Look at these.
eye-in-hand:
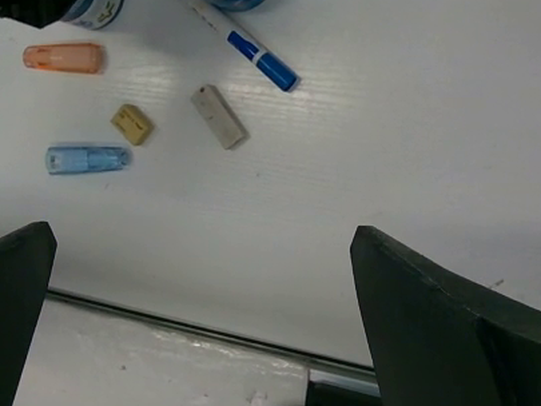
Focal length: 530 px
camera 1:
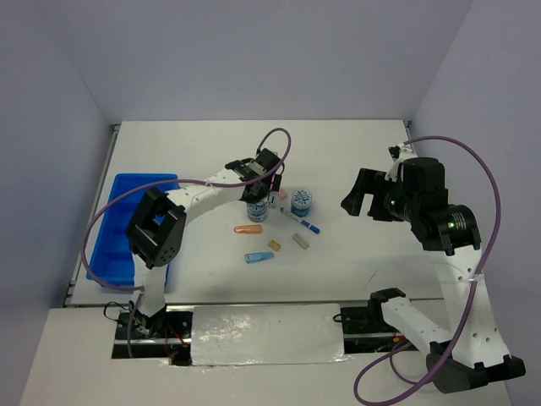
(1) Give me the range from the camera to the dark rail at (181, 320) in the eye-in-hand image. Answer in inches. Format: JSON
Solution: {"estimate_in": 18.4}
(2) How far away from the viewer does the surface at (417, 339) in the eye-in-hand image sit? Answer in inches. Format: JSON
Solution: {"estimate_in": 4.1}
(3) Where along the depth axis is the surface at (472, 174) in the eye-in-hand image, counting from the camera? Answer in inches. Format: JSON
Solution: {"estimate_in": 15.0}
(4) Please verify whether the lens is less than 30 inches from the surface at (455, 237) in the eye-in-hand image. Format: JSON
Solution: {"estimate": true}
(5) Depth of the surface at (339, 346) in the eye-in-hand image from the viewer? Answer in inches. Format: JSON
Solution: {"estimate_in": 16.8}
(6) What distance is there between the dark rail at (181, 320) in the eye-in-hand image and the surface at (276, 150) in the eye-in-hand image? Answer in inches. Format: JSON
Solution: {"estimate_in": 6.9}
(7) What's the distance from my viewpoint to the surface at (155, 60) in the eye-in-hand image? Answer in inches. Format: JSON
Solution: {"estimate_in": 17.3}
